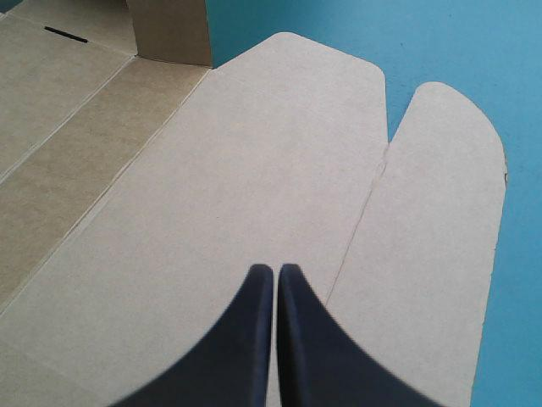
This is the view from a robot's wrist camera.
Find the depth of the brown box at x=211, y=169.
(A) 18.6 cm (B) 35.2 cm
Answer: (B)
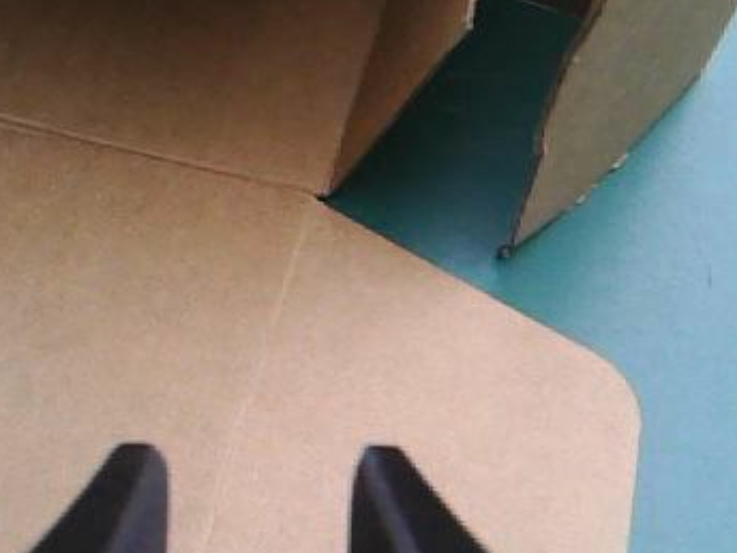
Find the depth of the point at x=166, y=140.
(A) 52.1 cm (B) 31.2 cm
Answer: (B)
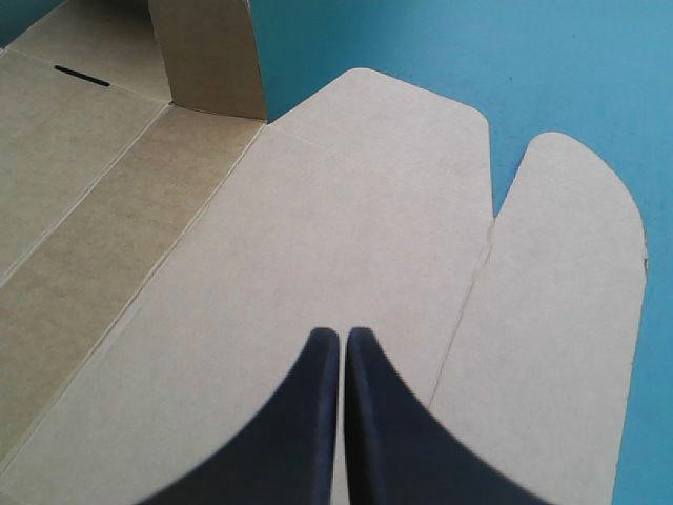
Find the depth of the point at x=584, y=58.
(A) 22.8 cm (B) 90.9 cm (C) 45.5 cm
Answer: (C)
